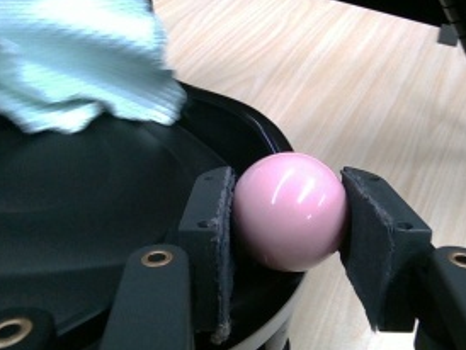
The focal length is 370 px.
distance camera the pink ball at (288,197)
8.8 cm
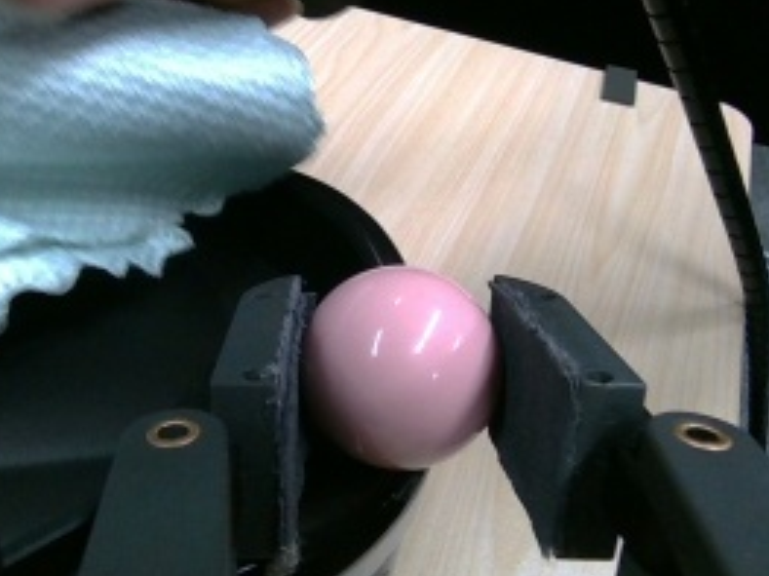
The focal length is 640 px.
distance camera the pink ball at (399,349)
8.9 cm
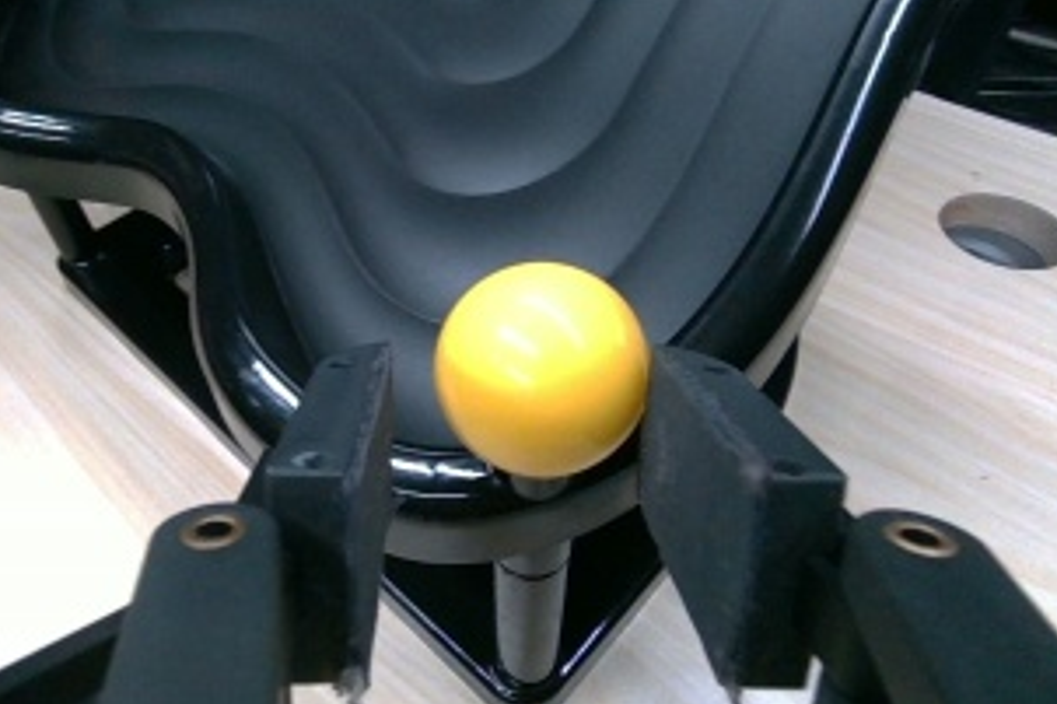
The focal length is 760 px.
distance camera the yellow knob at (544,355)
10.8 cm
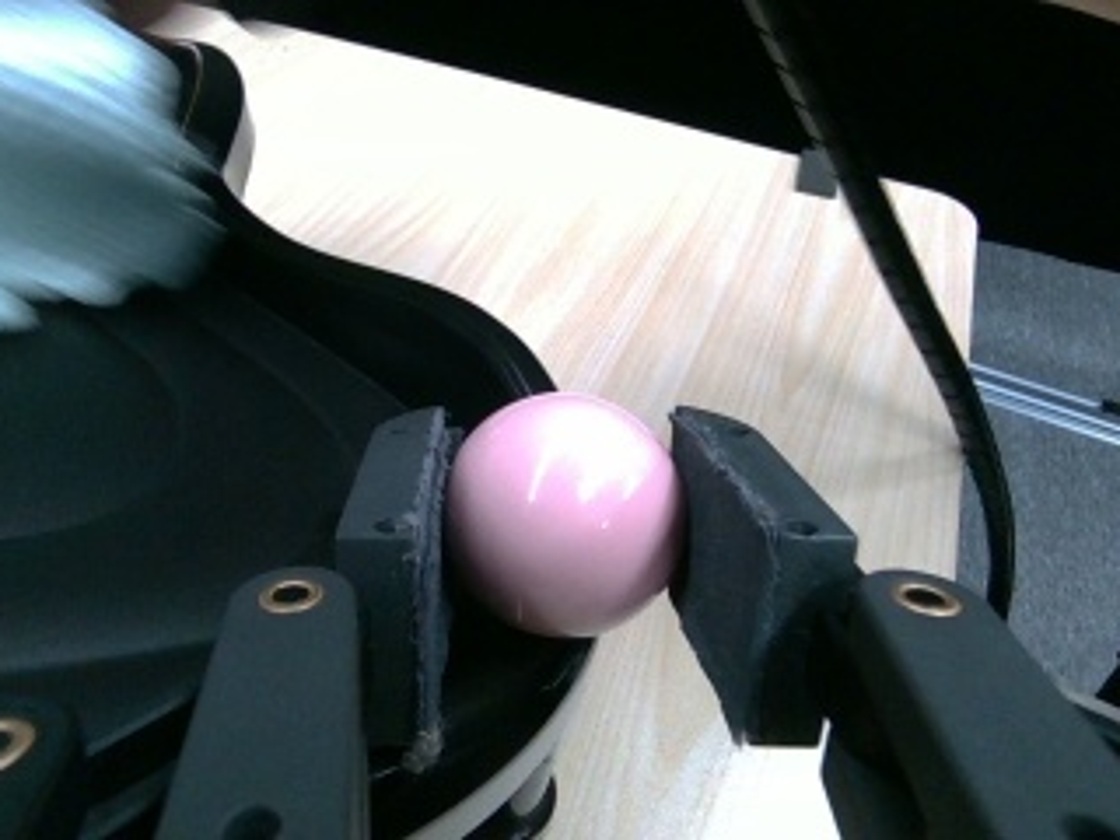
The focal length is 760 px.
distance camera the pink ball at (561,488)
9.1 cm
